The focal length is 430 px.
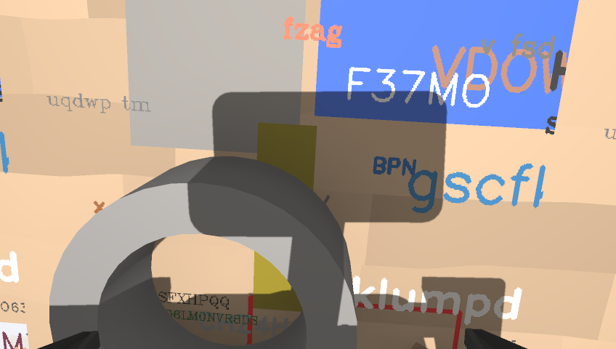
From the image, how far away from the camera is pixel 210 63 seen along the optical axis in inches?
7.05

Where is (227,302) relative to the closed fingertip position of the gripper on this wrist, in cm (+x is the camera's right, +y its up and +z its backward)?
(-3.1, -1.4, -8.2)

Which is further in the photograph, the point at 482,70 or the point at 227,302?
the point at 227,302

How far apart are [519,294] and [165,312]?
0.17 meters

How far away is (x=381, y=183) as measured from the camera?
187mm

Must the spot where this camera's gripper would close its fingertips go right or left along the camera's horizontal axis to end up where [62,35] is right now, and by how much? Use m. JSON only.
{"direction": "left", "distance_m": 0.095}

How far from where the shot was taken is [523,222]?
0.616ft

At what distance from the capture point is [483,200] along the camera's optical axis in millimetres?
186

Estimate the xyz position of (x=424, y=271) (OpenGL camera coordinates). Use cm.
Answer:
(5.3, -4.4, -19.5)

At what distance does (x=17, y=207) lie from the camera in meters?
0.20

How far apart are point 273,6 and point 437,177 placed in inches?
3.90

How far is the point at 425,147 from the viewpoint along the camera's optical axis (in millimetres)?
183

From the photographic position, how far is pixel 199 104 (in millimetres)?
183

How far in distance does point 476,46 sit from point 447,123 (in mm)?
32

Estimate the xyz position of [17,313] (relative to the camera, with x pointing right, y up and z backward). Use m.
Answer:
(-0.143, -0.068, -0.211)

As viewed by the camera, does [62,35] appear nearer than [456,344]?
Yes

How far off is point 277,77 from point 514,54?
0.317 ft

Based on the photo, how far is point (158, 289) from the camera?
8.03 inches

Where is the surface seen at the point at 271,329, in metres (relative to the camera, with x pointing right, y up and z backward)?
(-0.018, -0.075, -0.206)

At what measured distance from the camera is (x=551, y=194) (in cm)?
18.4

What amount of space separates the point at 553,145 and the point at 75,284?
0.638 ft

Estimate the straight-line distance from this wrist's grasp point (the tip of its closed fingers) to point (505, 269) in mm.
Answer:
120

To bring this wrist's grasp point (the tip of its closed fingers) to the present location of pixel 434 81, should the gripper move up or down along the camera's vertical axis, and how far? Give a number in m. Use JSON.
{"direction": "up", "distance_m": 0.085}

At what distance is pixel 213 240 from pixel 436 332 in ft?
0.37
